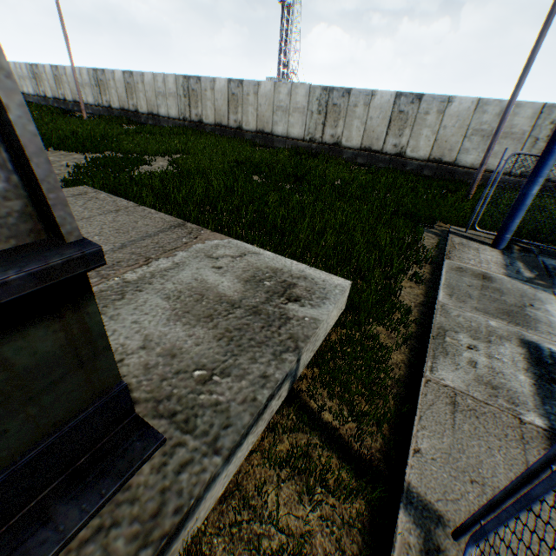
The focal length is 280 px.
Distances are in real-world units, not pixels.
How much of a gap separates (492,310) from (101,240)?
6.65m

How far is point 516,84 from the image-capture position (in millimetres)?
9008

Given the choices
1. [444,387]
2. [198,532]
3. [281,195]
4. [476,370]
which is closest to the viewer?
[198,532]

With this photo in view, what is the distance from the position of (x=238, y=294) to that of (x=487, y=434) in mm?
3113

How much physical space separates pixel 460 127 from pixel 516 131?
226 centimetres

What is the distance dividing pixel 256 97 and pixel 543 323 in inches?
755

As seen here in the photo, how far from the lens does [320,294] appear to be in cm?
380

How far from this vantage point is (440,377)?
342 cm

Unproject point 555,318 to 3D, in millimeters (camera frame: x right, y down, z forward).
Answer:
(4711, 686, 4719)

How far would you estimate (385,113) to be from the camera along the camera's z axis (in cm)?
1480

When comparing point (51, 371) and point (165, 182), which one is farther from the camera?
point (165, 182)

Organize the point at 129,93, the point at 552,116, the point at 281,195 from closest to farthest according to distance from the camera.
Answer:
the point at 281,195 → the point at 552,116 → the point at 129,93

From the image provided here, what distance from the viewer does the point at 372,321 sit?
4.17 metres

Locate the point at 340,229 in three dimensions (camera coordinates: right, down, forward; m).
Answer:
(1.55, -1.18, 6.82)

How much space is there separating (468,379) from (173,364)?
3.47m

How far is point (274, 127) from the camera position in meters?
18.2

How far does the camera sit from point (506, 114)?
370 inches

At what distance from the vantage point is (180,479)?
185cm

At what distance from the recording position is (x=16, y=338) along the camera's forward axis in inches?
52.1

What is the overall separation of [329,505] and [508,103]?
1265 centimetres

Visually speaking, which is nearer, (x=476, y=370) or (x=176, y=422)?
(x=176, y=422)

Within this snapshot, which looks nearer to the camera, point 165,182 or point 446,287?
point 446,287

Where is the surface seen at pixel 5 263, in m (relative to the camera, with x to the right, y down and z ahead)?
(-1.08, -0.06, 1.10)
